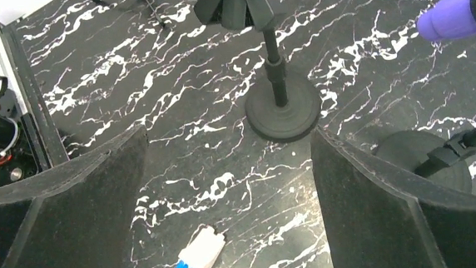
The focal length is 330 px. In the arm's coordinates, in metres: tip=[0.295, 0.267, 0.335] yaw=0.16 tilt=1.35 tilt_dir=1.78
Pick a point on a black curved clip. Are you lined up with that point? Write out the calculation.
Black curved clip: pixel (240, 0)
Going straight down, the gripper lands at: (276, 216)
Gap right in the picture ≈ 0.006 m (measured parallel to the ground, though from here the point appears left of the landing spot)
Gap up in the picture ≈ 0.087 m
Picture right, in the arm's axes = (cos(yaw), sin(yaw)) = (cos(0.16), sin(0.16)) = (0.987, 0.159)
Picture up, in the arm's axes = (-sin(yaw), cos(yaw)) = (-0.159, 0.987)
Move = gap right · picture right + gap up · picture up = 0.006 · (0.987, 0.159) + 0.087 · (-0.159, 0.987) = (-0.008, 0.087) m
Goal = tip + move = (0.295, 0.267) + (-0.008, 0.087) = (0.287, 0.354) m
Length of the move = √((-0.008)² + 0.087²) = 0.087 m
Lined up (within 0.02 m)? 0.087 ≥ 0.02, so no
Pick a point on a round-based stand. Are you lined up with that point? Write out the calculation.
Round-based stand: pixel (286, 124)
Going straight down, the gripper lands at: (276, 216)
Gap right in the picture ≈ 0.022 m
Gap up in the picture ≈ 0.124 m
Picture right, in the arm's axes = (cos(yaw), sin(yaw)) = (cos(0.16), sin(0.16)) = (0.987, 0.159)
Picture up, in the arm's axes = (-sin(yaw), cos(yaw)) = (-0.159, 0.987)
Move = gap right · picture right + gap up · picture up = 0.022 · (0.987, 0.159) + 0.124 · (-0.159, 0.987) = (0.002, 0.126) m
Goal = tip + move = (0.295, 0.267) + (0.002, 0.126) = (0.297, 0.393) m
Length of the move = √(0.002² + 0.126²) = 0.126 m
Lined up (within 0.02 m)? 0.126 ≥ 0.02, so no
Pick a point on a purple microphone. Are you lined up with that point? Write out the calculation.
Purple microphone: pixel (466, 12)
Going straight down, the gripper lands at: (276, 216)
Gap right in the picture ≈ 0.141 m
Gap up in the picture ≈ 0.084 m
Picture right, in the arm's axes = (cos(yaw), sin(yaw)) = (cos(0.16), sin(0.16)) = (0.987, 0.159)
Picture up, in the arm's axes = (-sin(yaw), cos(yaw)) = (-0.159, 0.987)
Move = gap right · picture right + gap up · picture up = 0.141 · (0.987, 0.159) + 0.084 · (-0.159, 0.987) = (0.126, 0.105) m
Goal = tip + move = (0.295, 0.267) + (0.126, 0.105) = (0.421, 0.372) m
Length of the move = √(0.126² + 0.105²) = 0.164 m
Lined up (within 0.02 m)? 0.164 ≥ 0.02, so no
